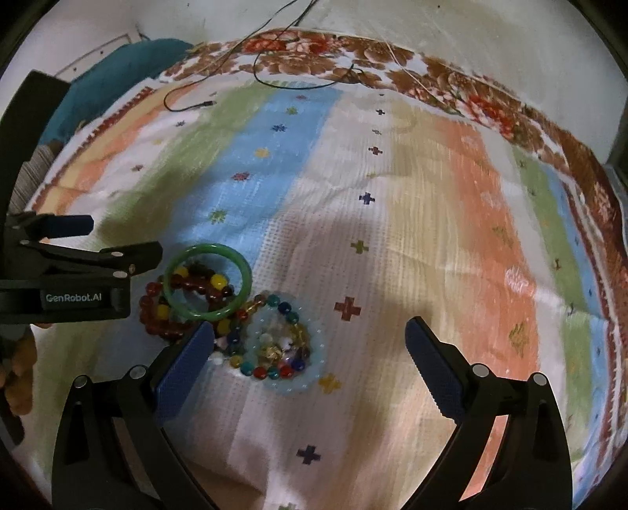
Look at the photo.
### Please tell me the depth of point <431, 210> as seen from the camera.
9.2 inches from the camera.

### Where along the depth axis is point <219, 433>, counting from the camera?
Maybe 5.0 inches.

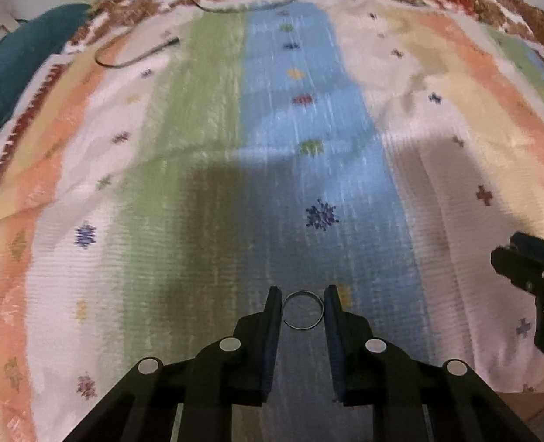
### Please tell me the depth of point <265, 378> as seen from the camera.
2.7 inches from the camera.

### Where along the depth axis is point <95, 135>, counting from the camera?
Maybe 9.5 inches.

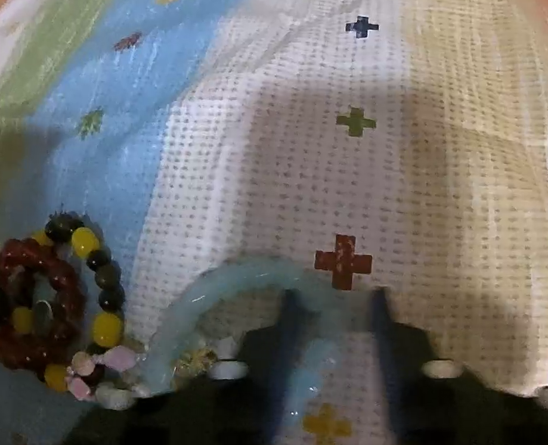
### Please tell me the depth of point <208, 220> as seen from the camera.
5.5 inches from the camera.

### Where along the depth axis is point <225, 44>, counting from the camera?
Maybe 6.9 inches.

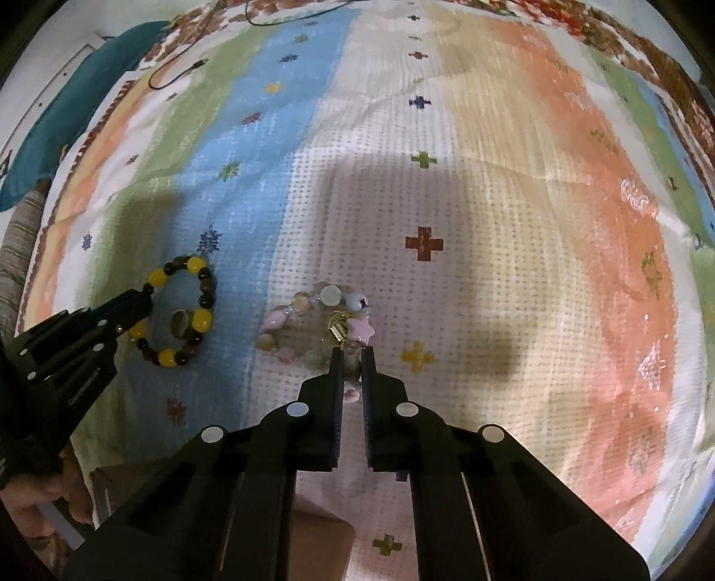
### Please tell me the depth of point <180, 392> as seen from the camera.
5.5 inches from the camera.

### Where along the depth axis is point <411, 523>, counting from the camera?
Maybe 4.0 inches.

